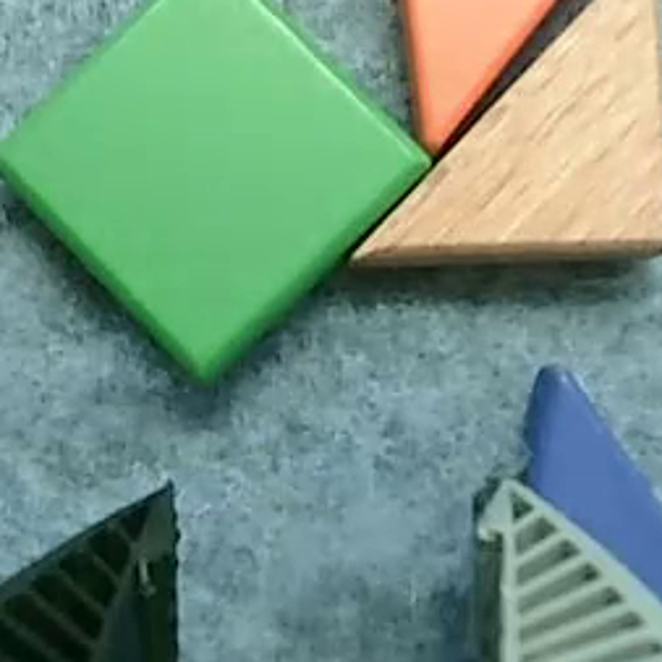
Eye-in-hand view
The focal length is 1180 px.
the green square at pixel x=210, y=166 grasp width (centimetres) ... 3.4
the tan triangle at pixel x=558, y=174 z distance from camera (centimetres) ... 12.7
measured depth of the dark blue triangle at pixel x=582, y=469 (centimetres) ... 12.4
the green square at pixel x=210, y=166 depth value (centimetres) ... 12.8
